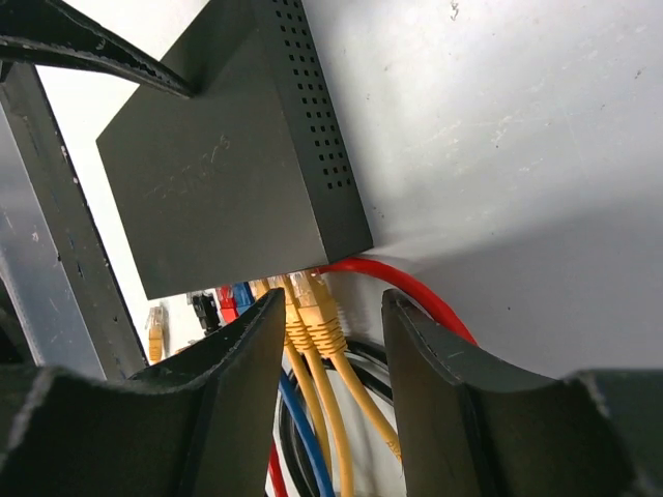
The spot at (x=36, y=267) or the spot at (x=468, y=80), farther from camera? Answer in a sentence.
The spot at (x=36, y=267) lies farther out.
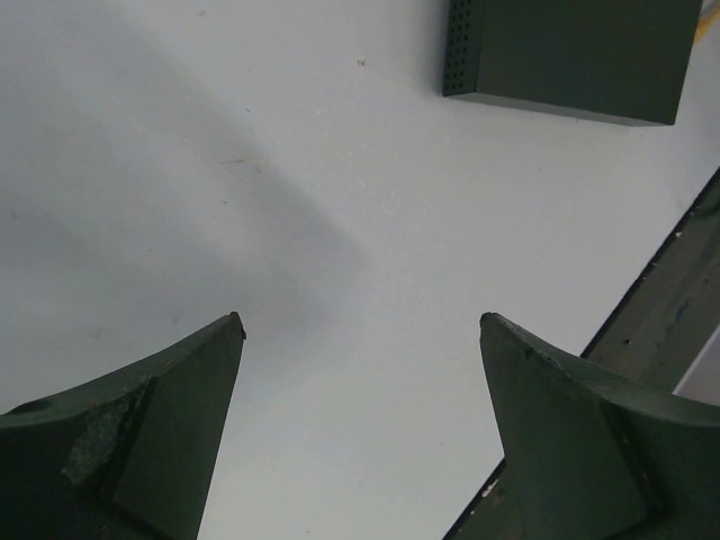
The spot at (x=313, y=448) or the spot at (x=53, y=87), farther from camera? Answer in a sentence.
The spot at (x=313, y=448) lies farther out.
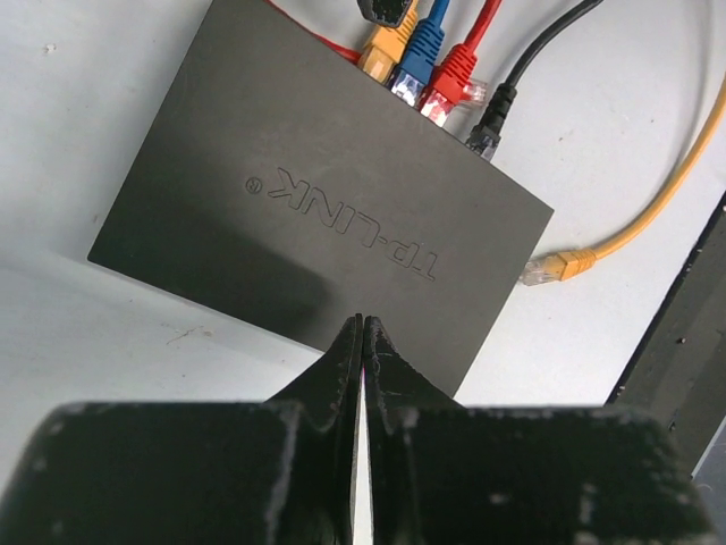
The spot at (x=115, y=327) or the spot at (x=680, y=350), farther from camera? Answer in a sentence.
The spot at (x=680, y=350) lies farther out.
